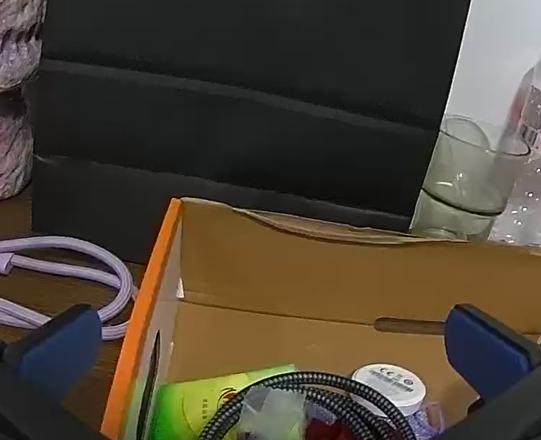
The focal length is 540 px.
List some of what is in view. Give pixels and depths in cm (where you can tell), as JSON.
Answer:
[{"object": "black paper bag", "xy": [263, 2], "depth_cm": 29.8}, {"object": "lilac strap", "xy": [1, 262], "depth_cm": 31.6}, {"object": "orange-edged cardboard box", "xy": [350, 263], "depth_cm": 32.1}, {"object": "white round puck", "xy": [389, 386]}, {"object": "braided cable", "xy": [338, 381]}, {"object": "green packet", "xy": [198, 408], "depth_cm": 22.5}]

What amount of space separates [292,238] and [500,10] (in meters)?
0.269

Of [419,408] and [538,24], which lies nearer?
[419,408]

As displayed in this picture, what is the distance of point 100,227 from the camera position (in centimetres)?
34.8

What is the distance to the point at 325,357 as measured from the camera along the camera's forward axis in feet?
1.026

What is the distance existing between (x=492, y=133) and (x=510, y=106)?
0.029 meters

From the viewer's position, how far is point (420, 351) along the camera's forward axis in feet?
1.077

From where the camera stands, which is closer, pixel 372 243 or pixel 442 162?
pixel 372 243

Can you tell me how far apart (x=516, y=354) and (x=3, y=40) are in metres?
0.353

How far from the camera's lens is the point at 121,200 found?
0.343 meters

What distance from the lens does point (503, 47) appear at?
0.412m

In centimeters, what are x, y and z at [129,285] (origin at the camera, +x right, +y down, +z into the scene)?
(-8.5, 4.1, 32.1)

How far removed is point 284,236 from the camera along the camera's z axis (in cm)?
31.1

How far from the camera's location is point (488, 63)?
421 mm

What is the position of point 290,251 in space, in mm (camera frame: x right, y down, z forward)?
(11, 19, 317)

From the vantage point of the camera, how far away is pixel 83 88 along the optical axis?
1.030 feet

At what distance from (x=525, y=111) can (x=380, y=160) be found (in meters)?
0.173

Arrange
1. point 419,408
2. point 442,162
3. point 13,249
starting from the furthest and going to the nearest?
point 442,162, point 13,249, point 419,408
